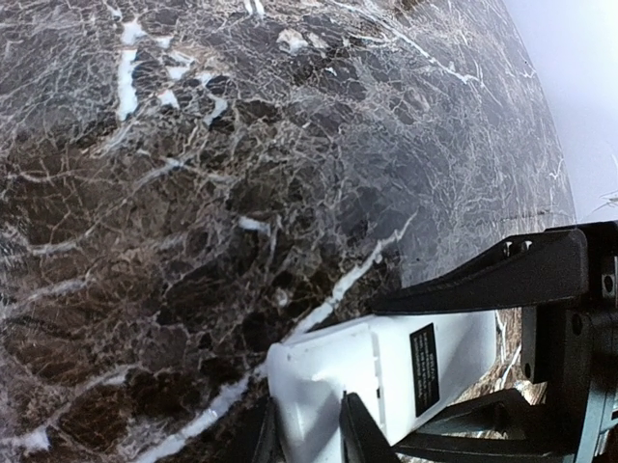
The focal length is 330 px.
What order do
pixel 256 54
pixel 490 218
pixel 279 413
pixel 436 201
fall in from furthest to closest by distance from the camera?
pixel 490 218
pixel 436 201
pixel 256 54
pixel 279 413

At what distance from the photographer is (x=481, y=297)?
0.310ft

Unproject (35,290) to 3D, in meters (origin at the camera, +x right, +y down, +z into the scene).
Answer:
(-0.069, 0.015, 0.066)

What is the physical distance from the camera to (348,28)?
0.485 ft

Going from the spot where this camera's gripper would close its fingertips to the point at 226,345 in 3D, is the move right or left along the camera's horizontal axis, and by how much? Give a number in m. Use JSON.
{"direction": "left", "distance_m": 0.025}

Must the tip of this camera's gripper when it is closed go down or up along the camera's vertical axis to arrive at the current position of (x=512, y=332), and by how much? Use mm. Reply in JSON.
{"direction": "down", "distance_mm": 25}

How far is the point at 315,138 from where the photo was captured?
12.5cm

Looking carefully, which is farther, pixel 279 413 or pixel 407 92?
pixel 407 92

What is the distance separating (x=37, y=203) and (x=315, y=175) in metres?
0.094

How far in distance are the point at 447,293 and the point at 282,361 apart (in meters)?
0.058

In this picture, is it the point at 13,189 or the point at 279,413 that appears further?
the point at 279,413

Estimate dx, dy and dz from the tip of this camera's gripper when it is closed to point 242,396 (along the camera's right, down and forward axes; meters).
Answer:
(-0.021, -0.002, 0.003)

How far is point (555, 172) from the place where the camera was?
1.297 ft

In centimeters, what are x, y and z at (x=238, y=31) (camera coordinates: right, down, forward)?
(-2.4, -7.8, 11.1)

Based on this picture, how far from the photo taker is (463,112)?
0.688ft

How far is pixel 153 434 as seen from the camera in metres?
0.077

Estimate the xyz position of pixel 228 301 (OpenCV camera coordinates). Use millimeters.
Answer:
(-22, 21, 97)

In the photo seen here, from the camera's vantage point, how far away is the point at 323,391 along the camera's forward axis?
0.092m

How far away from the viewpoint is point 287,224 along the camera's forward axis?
0.113 meters

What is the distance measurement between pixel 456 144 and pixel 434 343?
13.2cm

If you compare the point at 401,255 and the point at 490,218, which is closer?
the point at 401,255

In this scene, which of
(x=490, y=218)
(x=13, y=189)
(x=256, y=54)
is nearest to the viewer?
(x=13, y=189)

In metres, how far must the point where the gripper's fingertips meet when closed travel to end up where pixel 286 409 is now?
0.009

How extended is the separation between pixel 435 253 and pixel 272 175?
98 mm

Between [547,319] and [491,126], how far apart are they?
0.186m

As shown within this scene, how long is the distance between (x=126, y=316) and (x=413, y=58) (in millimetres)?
205

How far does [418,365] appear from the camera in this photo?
4.63 inches
